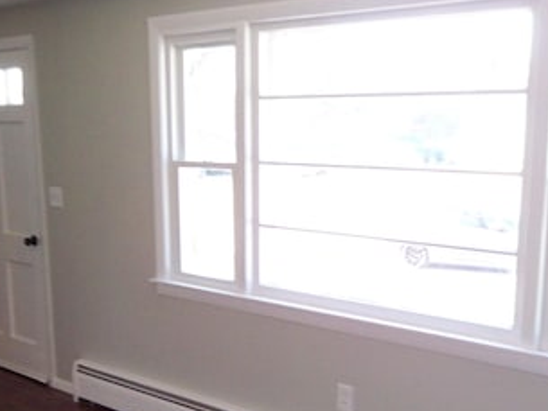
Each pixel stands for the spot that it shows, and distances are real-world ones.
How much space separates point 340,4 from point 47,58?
6.71ft

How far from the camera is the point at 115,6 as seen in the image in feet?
12.9

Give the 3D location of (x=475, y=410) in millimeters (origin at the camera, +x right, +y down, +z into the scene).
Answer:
(800, 816, 2806)

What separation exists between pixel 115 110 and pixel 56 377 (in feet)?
5.95

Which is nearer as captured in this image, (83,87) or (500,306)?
(500,306)

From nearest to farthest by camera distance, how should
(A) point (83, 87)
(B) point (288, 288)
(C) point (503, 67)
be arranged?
(C) point (503, 67)
(B) point (288, 288)
(A) point (83, 87)

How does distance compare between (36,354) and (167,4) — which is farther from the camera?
(36,354)

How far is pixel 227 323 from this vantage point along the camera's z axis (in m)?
3.62

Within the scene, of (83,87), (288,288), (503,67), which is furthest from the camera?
(83,87)

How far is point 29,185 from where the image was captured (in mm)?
4564

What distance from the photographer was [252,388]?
3.53 metres

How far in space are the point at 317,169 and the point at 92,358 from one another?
1.96 m

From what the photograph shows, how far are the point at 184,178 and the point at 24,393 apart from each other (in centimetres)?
185

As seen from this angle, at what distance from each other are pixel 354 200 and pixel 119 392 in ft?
6.13

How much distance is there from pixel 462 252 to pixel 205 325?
4.76ft

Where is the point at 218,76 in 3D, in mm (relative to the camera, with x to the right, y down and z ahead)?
(-282, -645, 3647)

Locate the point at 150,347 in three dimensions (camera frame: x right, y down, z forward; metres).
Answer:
(-0.70, 0.81, 3.99)

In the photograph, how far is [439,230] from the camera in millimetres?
2971

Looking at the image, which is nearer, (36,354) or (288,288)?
(288,288)

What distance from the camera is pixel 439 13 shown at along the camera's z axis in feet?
9.45

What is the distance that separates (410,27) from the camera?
300cm

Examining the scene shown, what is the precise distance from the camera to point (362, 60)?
3153 mm

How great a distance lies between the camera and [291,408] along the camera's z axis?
11.1ft
